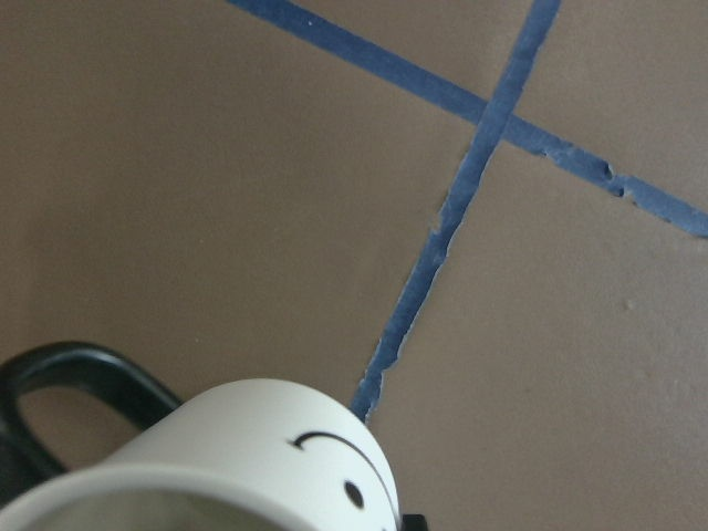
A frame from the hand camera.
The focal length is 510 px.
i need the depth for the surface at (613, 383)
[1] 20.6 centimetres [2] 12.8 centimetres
1
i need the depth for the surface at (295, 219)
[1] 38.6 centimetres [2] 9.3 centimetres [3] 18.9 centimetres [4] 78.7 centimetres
3
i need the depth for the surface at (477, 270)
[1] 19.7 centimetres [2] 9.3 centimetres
1
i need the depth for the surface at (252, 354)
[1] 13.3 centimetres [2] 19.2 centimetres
2
